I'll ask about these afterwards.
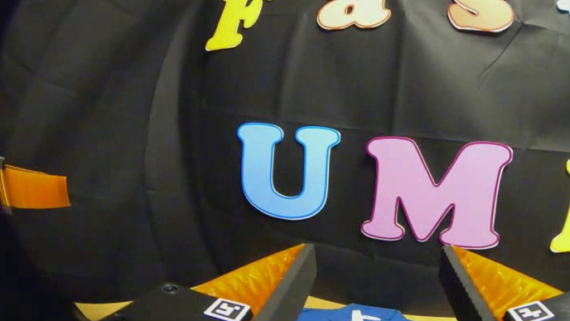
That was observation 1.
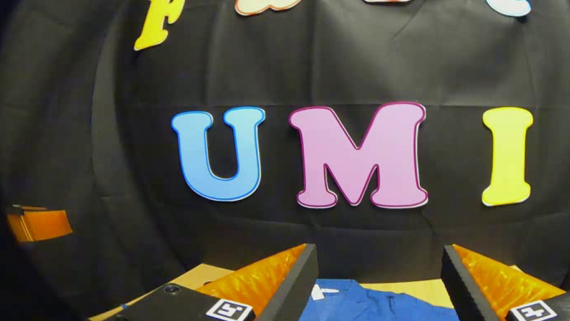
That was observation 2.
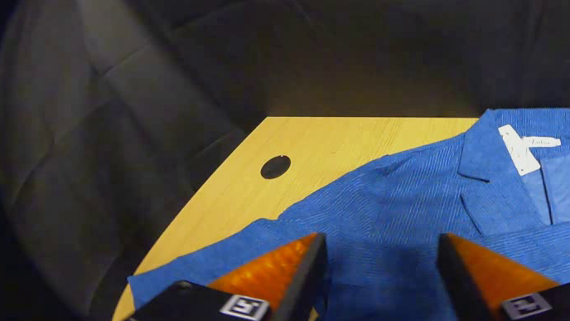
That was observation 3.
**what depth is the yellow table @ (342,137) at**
~404 millimeters

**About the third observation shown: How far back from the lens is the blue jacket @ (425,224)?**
~222 millimeters

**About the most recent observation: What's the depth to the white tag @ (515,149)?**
~225 millimeters

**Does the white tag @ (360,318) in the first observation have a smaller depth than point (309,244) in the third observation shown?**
no

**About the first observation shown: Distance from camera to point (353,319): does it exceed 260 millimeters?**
yes

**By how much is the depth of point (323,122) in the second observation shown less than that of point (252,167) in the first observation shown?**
115 millimeters

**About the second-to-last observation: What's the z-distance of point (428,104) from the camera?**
~567 millimeters

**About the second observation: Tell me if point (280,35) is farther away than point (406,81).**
yes

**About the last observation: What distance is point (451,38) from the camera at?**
~226 millimeters

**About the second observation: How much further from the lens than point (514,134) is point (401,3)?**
~83 millimeters

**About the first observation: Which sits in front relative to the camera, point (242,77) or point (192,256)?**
point (242,77)

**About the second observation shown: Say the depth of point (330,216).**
~702 millimeters

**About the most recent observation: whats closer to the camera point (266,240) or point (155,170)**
point (266,240)

